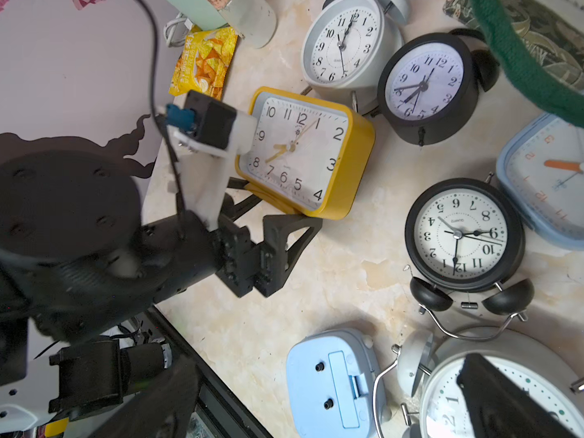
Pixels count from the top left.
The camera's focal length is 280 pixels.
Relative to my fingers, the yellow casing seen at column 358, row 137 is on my right.
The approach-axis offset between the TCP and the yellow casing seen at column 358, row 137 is 20.1 centimeters.
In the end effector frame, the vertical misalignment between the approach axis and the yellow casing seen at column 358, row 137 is 3.4 centimeters up.
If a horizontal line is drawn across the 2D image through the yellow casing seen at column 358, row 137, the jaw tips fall below it.
